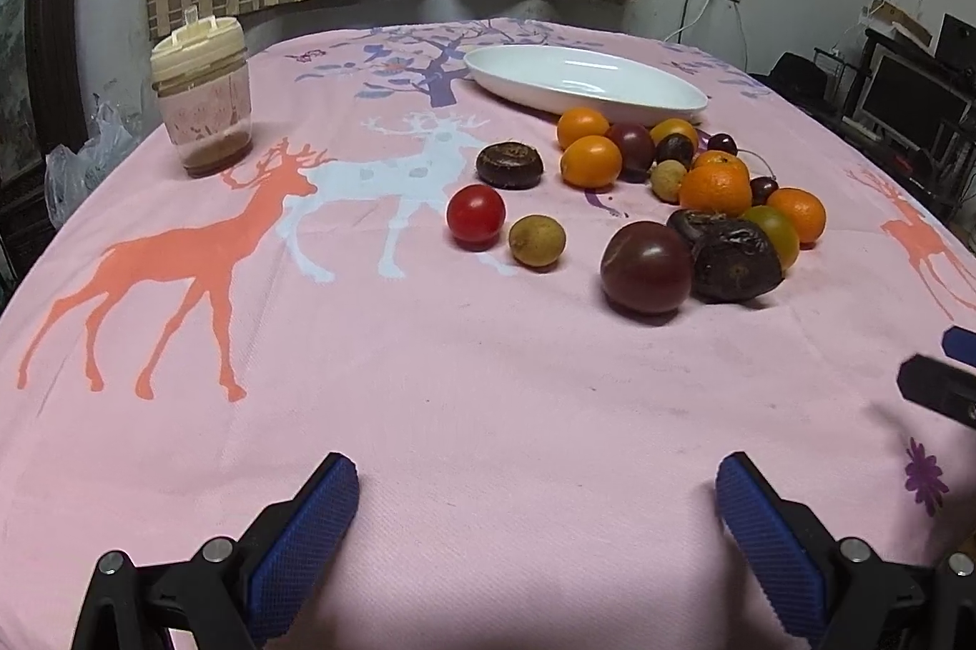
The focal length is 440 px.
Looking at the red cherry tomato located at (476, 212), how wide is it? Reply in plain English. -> A grasp on the red cherry tomato located at (476, 212) requires a jaw opening of about 2.8 cm.
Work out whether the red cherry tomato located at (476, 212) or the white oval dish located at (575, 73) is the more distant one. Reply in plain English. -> Seen from the camera, of the red cherry tomato located at (476, 212) and the white oval dish located at (575, 73) the further one is the white oval dish.
